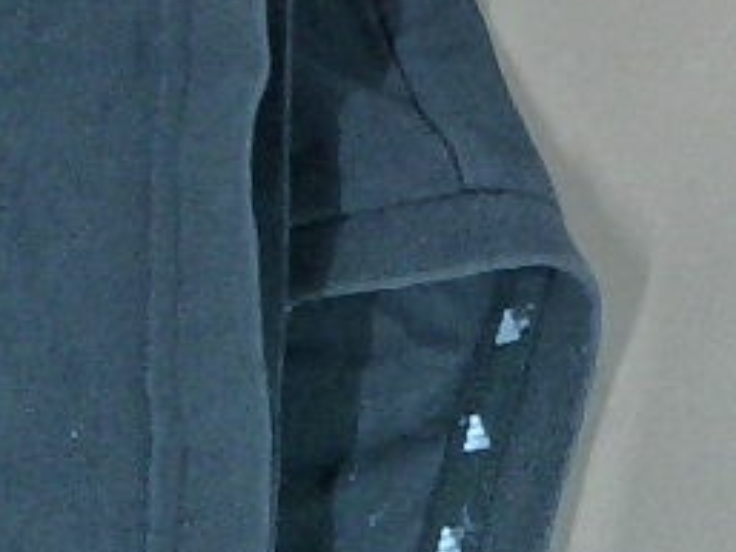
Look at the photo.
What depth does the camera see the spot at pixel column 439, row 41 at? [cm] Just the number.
26.5
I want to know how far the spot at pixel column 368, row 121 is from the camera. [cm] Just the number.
25.7
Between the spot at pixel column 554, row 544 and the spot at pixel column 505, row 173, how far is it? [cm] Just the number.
7.2
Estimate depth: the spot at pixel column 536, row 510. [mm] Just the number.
251
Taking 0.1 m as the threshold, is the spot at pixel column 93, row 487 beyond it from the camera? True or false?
true
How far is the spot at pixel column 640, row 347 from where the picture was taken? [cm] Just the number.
26.0
